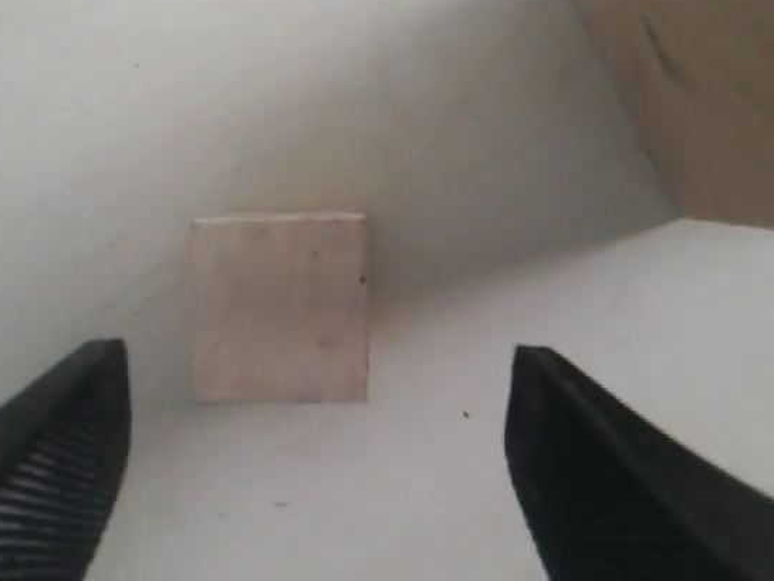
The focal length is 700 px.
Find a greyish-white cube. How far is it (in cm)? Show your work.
Pixel: (281, 279)
Edge pixels: (279, 215), (281, 401)
Span in pixels = sqrt((281 - 279)^2 + (401 - 215)^2) = 186 px
Actual span: about 4.0 cm
Depth = focal length * actual span / span in pixels = 700 * 4.0 / 186 = 15.1 cm
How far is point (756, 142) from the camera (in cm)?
12.9
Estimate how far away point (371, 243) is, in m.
0.188
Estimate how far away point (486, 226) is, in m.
0.186
